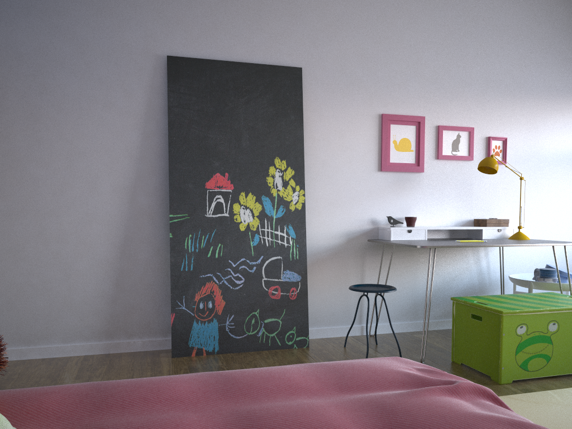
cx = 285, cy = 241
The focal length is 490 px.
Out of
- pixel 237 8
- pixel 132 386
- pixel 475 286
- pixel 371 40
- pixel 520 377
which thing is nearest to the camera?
pixel 132 386

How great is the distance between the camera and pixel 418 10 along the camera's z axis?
3.87m

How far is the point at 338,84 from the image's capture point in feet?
12.2

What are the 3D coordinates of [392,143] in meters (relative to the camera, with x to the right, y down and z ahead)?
(0.84, -0.77, 3.86)

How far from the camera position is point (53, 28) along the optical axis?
3.16 metres

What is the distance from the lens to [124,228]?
132 inches

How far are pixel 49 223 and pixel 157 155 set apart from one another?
0.83 metres

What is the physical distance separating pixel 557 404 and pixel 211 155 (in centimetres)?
251

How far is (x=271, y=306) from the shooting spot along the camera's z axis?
11.3 ft

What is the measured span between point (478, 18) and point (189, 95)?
246 centimetres

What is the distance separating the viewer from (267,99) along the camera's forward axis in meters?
3.51

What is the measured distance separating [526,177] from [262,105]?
2388mm

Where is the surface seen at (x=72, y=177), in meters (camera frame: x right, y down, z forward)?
(-1.40, -0.42, 3.24)

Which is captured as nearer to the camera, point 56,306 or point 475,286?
point 56,306

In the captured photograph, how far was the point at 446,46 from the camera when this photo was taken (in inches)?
156

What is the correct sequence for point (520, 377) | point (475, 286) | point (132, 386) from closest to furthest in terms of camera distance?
point (132, 386) < point (520, 377) < point (475, 286)

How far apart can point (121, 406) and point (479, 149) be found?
3681 millimetres

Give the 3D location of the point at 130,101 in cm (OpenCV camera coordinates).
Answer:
(-104, -94, 331)

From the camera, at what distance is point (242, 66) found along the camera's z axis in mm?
3471

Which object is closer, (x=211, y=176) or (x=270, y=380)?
(x=270, y=380)

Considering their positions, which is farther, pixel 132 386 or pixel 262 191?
pixel 262 191

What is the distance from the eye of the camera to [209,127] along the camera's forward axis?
11.1 ft

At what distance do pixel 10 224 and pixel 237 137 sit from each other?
1.57 meters
